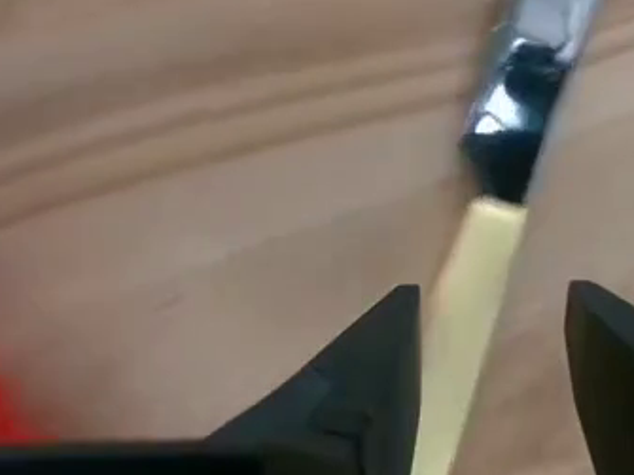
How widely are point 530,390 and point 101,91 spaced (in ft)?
0.343

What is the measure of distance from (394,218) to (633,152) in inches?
2.02

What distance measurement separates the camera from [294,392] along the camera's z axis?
0.224 ft

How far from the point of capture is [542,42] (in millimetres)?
106

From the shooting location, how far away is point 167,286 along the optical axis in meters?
0.120

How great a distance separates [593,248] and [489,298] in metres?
0.027

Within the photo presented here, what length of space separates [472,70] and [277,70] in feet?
0.116

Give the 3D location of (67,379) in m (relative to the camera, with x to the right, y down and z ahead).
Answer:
(-0.045, 0.026, 0.125)

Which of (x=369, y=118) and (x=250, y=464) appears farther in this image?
(x=369, y=118)

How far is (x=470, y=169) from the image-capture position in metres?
0.115

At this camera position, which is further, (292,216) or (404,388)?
(292,216)

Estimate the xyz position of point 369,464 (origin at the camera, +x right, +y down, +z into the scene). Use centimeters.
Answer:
(0.5, 2.2, 6.2)

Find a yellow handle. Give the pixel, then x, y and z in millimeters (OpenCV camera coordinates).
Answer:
(472, 269), at (30, 6, 115)

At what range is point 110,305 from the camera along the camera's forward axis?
4.75 inches

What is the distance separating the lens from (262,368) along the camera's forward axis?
12.6cm

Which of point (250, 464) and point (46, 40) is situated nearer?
point (250, 464)

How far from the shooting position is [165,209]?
115 millimetres

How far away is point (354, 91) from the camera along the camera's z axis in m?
0.110
